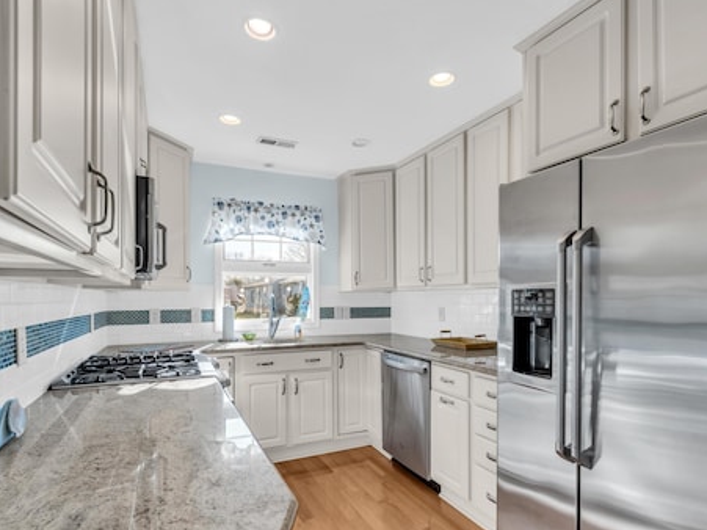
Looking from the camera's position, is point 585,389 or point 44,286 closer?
point 585,389

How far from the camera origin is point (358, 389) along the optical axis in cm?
326

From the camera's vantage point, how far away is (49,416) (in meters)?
1.26

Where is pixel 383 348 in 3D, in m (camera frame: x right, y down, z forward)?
(0.22, 0.64, 3.05)

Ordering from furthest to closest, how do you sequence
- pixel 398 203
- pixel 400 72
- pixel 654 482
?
pixel 398 203 → pixel 400 72 → pixel 654 482

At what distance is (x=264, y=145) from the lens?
3012 mm

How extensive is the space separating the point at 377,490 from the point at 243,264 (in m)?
2.06

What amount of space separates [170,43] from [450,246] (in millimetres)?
1944

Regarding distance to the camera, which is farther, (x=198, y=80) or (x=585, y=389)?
(x=198, y=80)

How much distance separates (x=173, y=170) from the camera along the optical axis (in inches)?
116

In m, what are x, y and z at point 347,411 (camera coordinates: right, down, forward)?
(-0.05, 1.19, 3.20)

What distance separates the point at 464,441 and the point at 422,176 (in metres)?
1.89

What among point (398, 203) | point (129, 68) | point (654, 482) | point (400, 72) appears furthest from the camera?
point (398, 203)

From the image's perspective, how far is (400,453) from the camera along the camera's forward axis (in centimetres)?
282

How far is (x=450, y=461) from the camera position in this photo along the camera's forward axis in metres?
2.35

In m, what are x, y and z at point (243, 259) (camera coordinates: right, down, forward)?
(-0.95, -0.04, 3.52)

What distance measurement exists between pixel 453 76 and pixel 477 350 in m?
1.67

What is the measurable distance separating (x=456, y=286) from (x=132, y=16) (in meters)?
2.18

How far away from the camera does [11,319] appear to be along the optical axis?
1.26 metres

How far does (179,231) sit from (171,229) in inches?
2.2

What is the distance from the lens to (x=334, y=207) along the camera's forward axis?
12.7 ft

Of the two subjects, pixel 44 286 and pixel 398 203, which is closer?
pixel 44 286

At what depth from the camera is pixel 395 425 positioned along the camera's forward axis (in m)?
2.87
